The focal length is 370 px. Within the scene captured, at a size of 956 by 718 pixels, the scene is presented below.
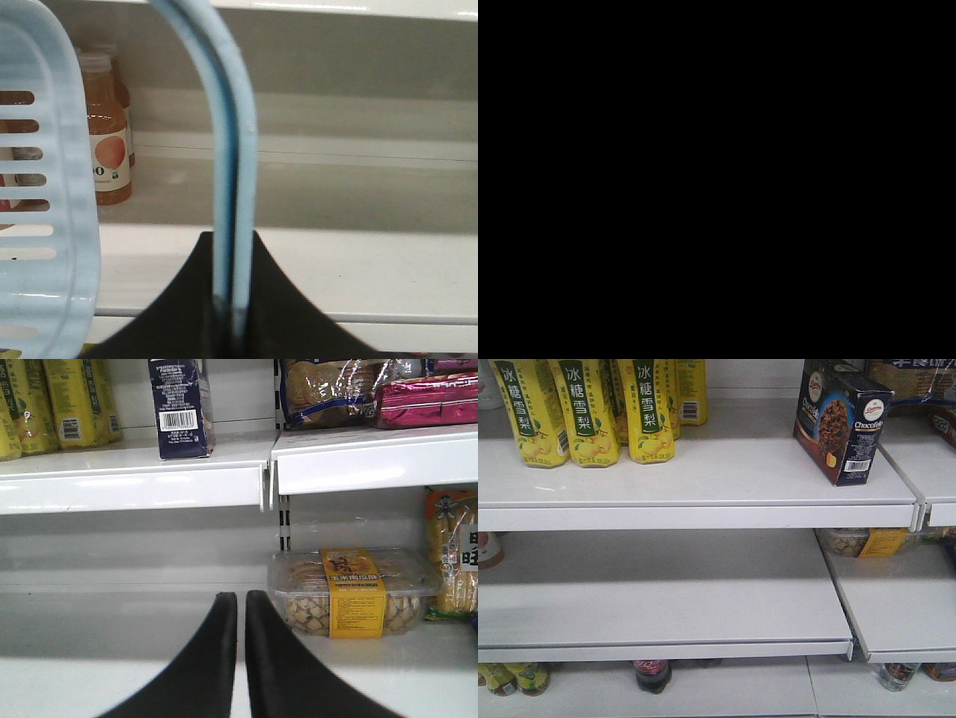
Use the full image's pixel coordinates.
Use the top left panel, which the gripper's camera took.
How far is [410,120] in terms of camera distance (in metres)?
0.628

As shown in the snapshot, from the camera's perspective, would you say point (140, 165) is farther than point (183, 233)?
Yes

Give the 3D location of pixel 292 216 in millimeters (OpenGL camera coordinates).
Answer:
(84, -72, -498)

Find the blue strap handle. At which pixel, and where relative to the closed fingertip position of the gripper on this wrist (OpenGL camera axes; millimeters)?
(231,165), offset (0, 30, 30)

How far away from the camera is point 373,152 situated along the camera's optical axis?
0.652 meters

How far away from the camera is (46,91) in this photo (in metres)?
0.199

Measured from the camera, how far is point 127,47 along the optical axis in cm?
55.0

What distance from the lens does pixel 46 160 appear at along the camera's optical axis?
0.214 m

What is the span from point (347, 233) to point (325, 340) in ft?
1.417

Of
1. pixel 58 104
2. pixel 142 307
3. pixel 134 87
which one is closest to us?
pixel 58 104

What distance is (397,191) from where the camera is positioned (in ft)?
1.874

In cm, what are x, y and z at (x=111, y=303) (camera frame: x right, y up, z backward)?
(-11.2, -13.3, -35.3)

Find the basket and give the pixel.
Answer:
(46, 209)

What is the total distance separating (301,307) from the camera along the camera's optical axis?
0.075 metres

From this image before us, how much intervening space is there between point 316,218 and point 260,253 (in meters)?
0.412

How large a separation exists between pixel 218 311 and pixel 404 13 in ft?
0.703

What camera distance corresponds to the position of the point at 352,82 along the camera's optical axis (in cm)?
60.0

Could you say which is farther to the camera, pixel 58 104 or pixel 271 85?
pixel 271 85

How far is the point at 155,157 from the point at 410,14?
476 millimetres
